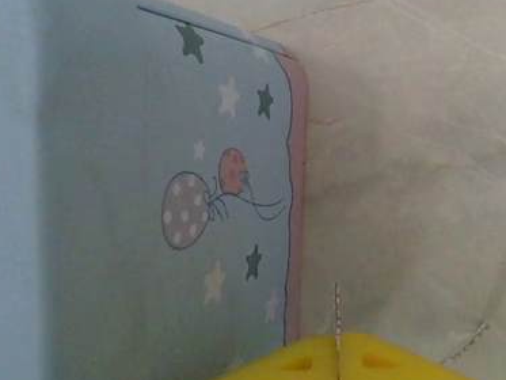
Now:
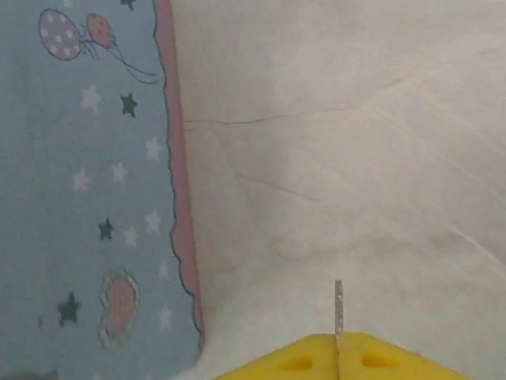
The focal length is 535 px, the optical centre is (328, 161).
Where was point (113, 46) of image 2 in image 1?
moved
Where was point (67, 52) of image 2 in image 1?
moved
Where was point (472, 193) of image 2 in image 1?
out of view
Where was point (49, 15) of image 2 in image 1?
moved
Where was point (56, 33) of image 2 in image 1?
moved
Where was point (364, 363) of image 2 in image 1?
on the gripper
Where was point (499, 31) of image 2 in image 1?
out of view
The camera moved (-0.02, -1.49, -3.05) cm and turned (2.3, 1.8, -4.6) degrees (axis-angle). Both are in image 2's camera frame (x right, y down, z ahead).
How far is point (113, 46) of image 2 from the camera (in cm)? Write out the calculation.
In image 1: it moved, so can't triangulate
Estimated depth ≈ 13.1 cm
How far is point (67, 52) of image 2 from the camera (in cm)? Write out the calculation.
In image 1: it moved, so can't triangulate
Estimated depth ≈ 11.4 cm
